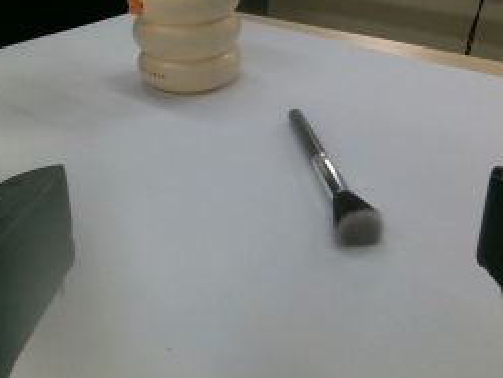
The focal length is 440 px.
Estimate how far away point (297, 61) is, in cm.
47.4
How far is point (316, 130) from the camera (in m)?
0.344
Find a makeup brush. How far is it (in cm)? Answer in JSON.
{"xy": [356, 217], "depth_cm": 22.9}
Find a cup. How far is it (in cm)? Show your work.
Location: (186, 27)
Edge pixels: (135, 31), (240, 28)
Apparent size = sqrt((240 - 135)^2 + (31 - 28)^2) = 105 px
True size: about 9.5 cm
Depth = focal length * true size / apparent size = 440 * 9.5 / 105 = 39.8 cm
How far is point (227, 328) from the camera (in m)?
0.195
